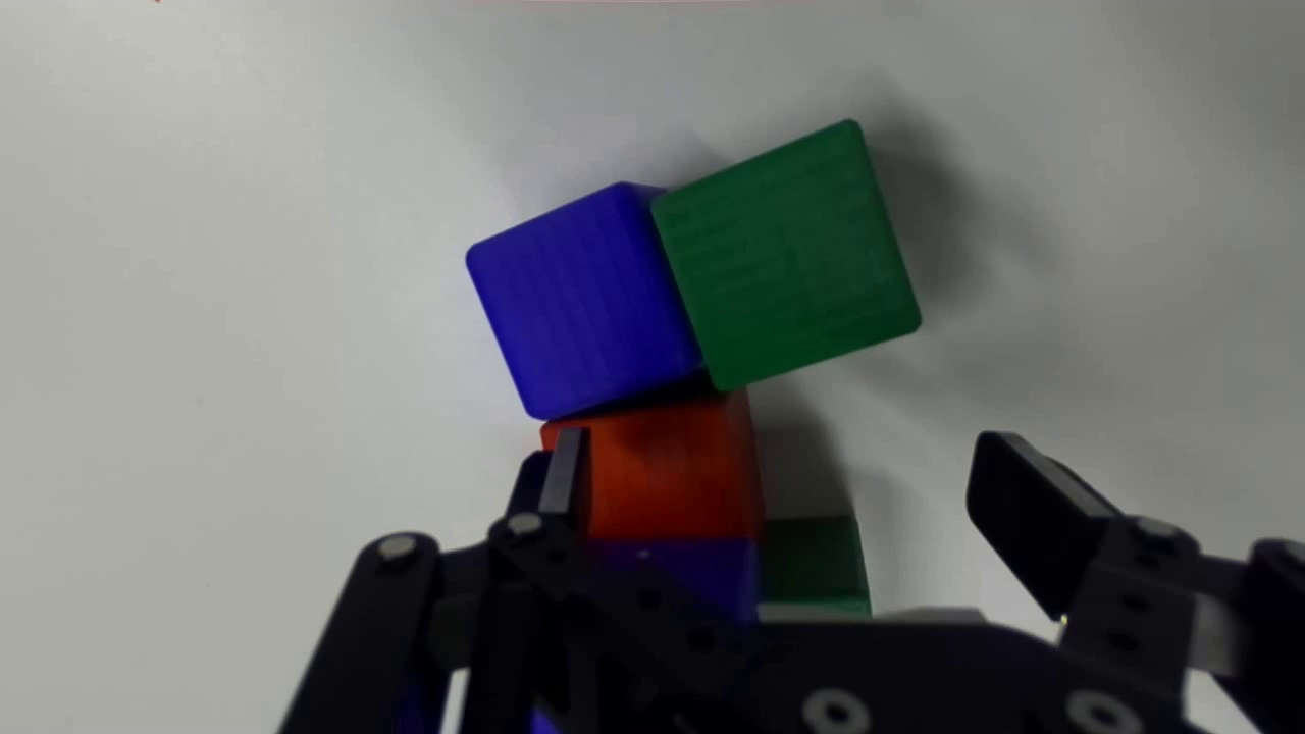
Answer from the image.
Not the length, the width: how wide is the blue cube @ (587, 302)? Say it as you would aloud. Five centimetres.
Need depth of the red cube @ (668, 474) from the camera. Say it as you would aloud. Eighteen centimetres.
